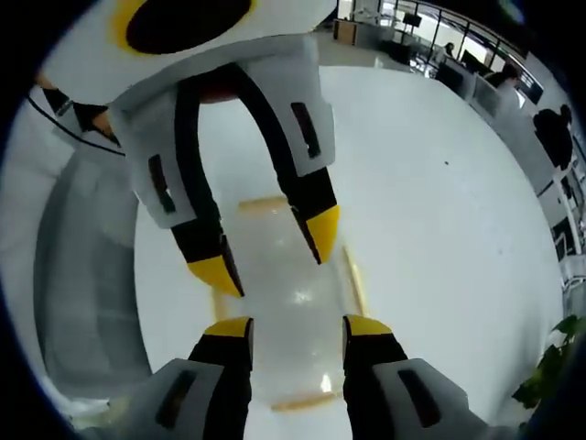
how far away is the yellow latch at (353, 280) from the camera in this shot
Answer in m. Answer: About 0.210 metres.
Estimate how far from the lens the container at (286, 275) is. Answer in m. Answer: Somewhere near 0.214 metres.
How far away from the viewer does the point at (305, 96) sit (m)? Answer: Roughly 0.066 metres from the viewpoint.
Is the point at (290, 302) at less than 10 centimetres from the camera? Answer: No
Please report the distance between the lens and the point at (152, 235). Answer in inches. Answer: I'd estimate 9.4 inches.
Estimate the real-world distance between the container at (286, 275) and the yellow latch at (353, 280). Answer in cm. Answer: Approximately 7.8 centimetres.
